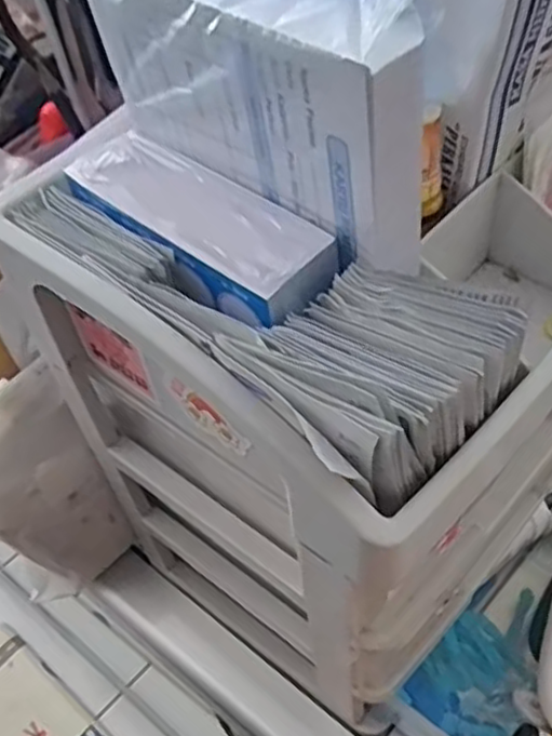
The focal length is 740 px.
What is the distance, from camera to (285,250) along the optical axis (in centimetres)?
20.7

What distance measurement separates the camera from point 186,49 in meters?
0.206

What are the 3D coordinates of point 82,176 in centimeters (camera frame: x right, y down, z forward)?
(-5.7, -5.6, 23.7)

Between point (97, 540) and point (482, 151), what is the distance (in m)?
0.245

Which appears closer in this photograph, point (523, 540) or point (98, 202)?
point (98, 202)

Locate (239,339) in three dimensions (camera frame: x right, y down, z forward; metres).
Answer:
(-0.009, -0.006, 0.190)

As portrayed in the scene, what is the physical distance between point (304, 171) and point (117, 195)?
5.8 cm

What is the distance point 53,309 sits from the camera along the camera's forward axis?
242 millimetres

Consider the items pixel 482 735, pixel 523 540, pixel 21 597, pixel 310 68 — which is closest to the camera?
pixel 310 68

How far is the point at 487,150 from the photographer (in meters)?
0.240

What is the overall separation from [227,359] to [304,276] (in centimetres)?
3.3

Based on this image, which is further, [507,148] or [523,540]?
[523,540]

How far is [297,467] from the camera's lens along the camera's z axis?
189 mm

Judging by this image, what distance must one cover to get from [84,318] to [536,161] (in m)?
0.156

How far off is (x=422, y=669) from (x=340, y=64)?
0.258 metres

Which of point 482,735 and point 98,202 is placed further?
point 482,735

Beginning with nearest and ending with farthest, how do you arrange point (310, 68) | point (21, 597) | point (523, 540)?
1. point (310, 68)
2. point (523, 540)
3. point (21, 597)

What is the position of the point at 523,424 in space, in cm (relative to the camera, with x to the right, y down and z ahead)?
(8.9, 2.0, 26.1)

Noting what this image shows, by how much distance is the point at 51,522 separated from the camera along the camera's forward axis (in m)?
0.337

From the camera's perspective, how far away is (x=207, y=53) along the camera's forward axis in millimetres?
199

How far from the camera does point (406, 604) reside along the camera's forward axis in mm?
241

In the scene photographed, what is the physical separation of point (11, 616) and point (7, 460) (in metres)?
1.293

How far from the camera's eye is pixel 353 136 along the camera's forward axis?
0.181m
